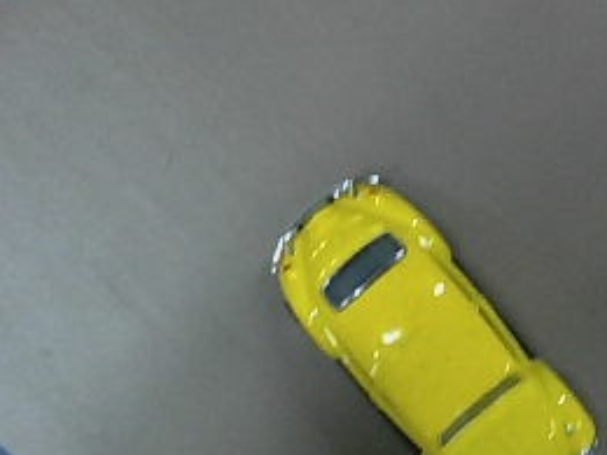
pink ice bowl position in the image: Pink ice bowl not visible
